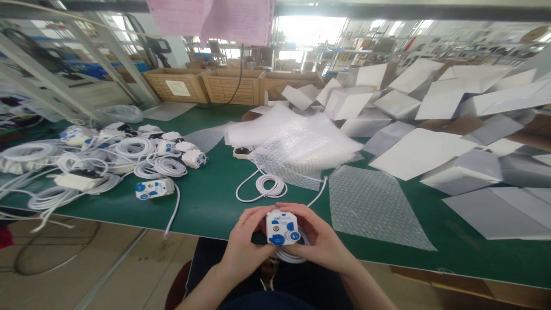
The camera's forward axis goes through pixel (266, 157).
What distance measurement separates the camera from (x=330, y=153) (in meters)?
0.359

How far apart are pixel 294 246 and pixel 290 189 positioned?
0.551 ft

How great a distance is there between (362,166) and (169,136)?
25.85 inches

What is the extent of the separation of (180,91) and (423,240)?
1182 mm

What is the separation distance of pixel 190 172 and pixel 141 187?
0.121 meters

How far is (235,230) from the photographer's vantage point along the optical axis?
0.238m

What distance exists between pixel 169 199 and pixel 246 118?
491mm

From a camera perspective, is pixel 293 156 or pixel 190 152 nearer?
pixel 293 156

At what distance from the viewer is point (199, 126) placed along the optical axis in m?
1.073

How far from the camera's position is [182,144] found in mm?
429

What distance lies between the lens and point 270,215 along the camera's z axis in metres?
0.239

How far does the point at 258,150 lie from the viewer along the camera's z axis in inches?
15.11

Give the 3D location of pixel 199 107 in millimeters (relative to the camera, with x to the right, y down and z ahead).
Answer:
(-433, -425, 879)

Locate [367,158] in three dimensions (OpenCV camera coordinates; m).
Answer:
(0.360, 0.008, 0.489)

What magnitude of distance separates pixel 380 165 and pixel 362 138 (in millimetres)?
257

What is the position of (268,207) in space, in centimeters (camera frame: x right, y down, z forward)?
(0.3, 12.4, 25.2)

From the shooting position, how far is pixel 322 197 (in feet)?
1.185

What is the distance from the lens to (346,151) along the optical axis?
1.198 feet

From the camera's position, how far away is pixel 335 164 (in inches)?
15.46
